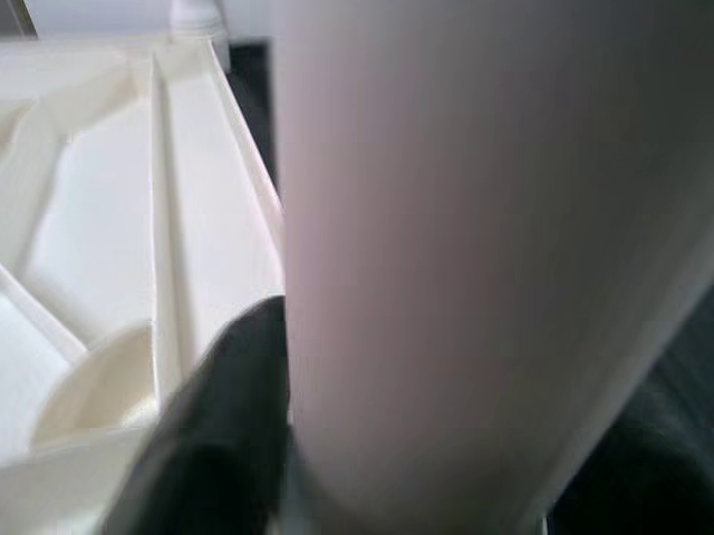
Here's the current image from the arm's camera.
What distance is pixel column 260, row 346 from the camera at? Roughly is fine.
Answer:
The camera is 3 inches from pixel column 260, row 346.
what depth is pixel column 484, row 206 at
Roughly is fine.
Answer:
It's roughly 2 inches from the lens.
Range to pixel column 367, row 118? Roughly is fine.
Answer:
Roughly 2 inches from the viewpoint.
Does the camera see pixel column 341, row 505 at a greater distance than pixel column 529, row 99? Write 1 for yes and 0 for no.
Answer:
1
Pixel column 484, row 206 is how far from pixel column 341, row 505? Roughly is fine.
Answer:
About 2 inches, straight-line.
